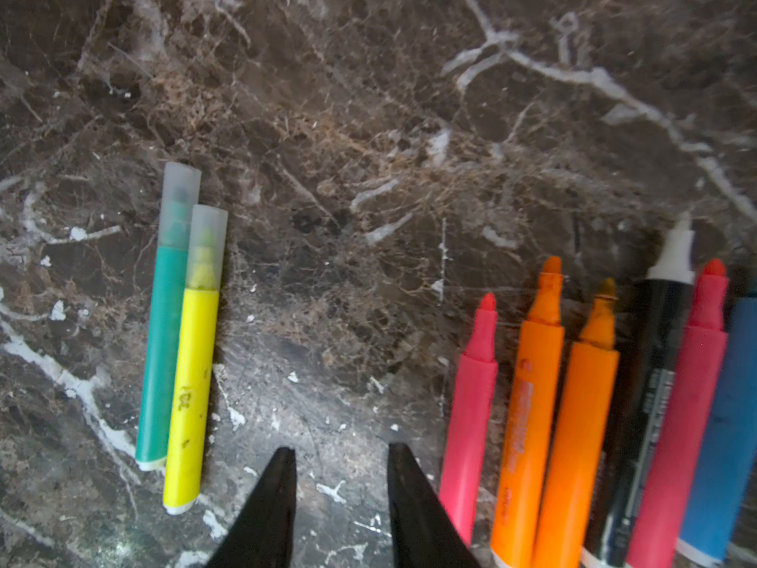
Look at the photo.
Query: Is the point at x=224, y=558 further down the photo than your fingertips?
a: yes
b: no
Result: a
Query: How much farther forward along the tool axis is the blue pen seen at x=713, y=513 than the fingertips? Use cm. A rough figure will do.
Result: 1 cm.
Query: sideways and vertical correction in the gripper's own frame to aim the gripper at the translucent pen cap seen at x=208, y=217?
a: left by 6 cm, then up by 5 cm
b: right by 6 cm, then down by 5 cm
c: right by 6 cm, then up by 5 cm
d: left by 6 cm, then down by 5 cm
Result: a
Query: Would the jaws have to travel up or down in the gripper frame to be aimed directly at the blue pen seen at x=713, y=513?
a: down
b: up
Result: a
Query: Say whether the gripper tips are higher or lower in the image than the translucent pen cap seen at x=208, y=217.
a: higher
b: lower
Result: b
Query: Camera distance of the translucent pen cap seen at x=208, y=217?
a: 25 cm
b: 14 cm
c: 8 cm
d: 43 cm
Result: b
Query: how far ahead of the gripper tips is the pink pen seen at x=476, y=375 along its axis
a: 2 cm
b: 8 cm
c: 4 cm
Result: c
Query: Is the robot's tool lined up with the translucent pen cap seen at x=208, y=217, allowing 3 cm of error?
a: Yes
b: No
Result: b
